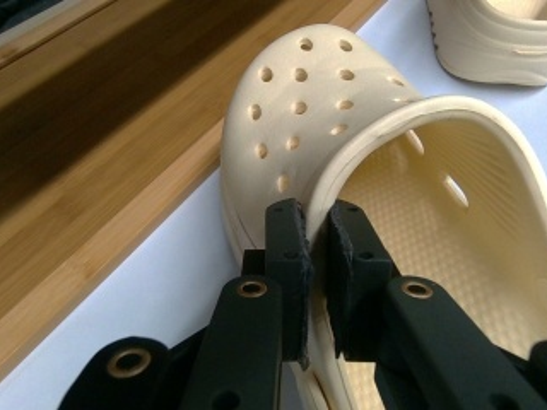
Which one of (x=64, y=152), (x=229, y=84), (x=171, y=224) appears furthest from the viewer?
(x=229, y=84)

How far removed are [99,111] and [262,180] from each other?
16.4 cm

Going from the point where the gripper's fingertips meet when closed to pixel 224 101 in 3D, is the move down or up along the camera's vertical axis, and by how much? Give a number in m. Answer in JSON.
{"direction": "up", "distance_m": 0.082}

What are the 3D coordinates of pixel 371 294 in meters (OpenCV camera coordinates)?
(0.020, 0.019, 0.077)

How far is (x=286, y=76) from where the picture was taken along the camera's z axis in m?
0.185

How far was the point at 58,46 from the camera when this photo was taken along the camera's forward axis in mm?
309

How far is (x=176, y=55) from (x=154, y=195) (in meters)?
0.138

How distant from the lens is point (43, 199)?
0.739 ft

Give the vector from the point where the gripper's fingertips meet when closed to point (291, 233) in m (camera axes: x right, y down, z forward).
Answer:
(-0.007, -0.001, -0.024)

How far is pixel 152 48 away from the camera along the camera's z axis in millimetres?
305

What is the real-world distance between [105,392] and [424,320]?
5.1 centimetres

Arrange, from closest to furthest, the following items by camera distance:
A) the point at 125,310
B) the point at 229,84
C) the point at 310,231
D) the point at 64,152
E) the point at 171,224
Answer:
the point at 310,231 → the point at 125,310 → the point at 171,224 → the point at 64,152 → the point at 229,84

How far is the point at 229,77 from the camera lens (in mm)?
281

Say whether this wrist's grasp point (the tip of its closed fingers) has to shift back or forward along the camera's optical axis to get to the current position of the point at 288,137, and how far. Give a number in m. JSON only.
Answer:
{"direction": "forward", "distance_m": 0.057}

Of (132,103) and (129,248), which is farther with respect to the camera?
(132,103)

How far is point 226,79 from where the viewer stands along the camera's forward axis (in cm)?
28.0

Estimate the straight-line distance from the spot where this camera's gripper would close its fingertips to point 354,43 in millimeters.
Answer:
121

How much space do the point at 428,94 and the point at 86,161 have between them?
24.2 cm

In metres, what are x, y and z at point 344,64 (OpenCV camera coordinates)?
(0.035, -0.069, 0.181)

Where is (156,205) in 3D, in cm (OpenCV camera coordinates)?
(-6.8, 0.0, 21.7)

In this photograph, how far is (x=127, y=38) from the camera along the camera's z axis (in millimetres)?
313

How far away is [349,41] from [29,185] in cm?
20.8

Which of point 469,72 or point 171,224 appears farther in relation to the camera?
point 469,72

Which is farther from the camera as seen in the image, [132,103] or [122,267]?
[132,103]

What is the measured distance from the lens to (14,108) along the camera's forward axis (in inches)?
10.65

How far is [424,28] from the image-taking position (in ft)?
1.025

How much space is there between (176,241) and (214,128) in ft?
0.270
